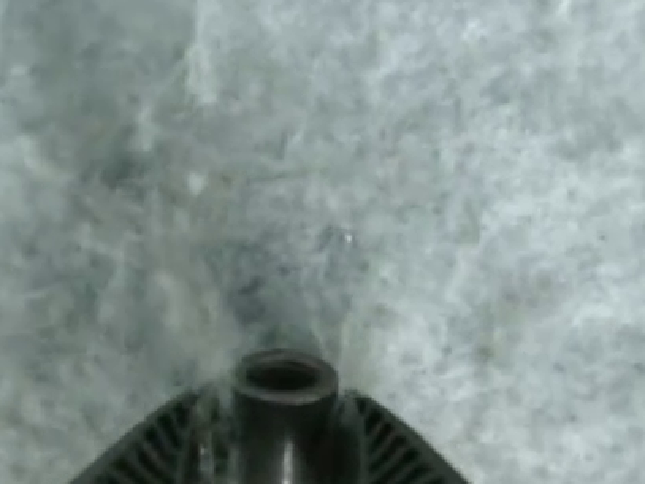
<question>Depth of the spot at (523, 322) from the viewer? Give it in metres.</question>
<answer>Approximately 0.164 metres.</answer>
<question>Depth of the spot at (576, 208) from the viewer? Give it in metres.</question>
<answer>Approximately 0.159 metres.</answer>
<question>Depth of the spot at (113, 91) from the viewer? Give it in metres.</question>
<answer>Approximately 0.200 metres.</answer>
<question>Depth of the spot at (366, 280) from the viewer? Give it in metres.</question>
<answer>Approximately 0.181 metres.</answer>
